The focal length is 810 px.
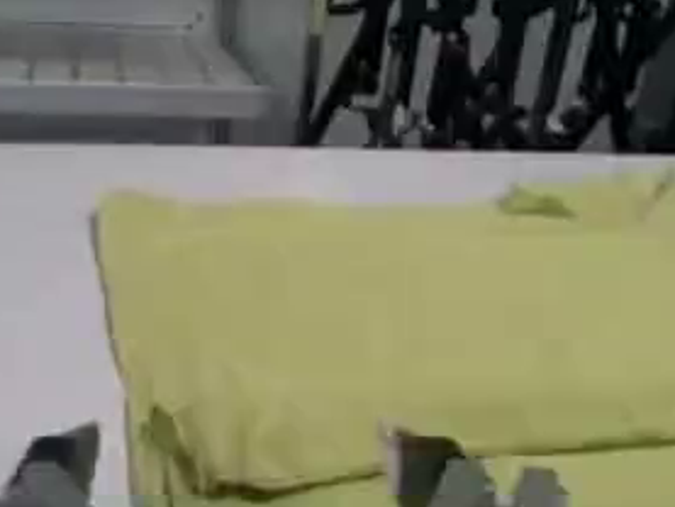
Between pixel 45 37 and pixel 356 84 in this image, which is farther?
pixel 356 84

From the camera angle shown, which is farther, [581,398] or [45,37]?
[45,37]

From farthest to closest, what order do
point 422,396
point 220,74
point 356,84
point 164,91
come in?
point 356,84
point 220,74
point 164,91
point 422,396

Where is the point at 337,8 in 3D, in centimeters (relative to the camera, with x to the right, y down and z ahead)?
(-0.4, -39.5, 131.7)

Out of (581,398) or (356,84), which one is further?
(356,84)

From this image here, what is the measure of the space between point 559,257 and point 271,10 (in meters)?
0.68

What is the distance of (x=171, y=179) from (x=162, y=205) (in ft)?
0.19

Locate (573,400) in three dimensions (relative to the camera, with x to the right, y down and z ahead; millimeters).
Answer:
(91, 58, 337)

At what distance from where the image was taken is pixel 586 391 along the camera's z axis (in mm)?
346

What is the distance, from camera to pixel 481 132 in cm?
125.5

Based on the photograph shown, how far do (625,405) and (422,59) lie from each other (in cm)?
90.8

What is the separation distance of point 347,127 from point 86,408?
1216 mm

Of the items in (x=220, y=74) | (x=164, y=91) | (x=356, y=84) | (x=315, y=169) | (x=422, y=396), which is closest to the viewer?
(x=422, y=396)

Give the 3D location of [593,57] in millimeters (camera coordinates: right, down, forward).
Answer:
(426, -335, 1464)

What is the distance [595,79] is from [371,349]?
125.1 centimetres

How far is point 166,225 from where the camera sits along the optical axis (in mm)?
440

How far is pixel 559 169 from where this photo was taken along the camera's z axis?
0.65 m

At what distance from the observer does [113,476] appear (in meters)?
0.26

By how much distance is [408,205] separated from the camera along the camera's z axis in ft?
1.74

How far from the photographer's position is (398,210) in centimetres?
51.7

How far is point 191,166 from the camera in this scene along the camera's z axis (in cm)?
54.7

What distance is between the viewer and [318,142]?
1428 millimetres

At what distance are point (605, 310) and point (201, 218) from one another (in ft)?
0.71
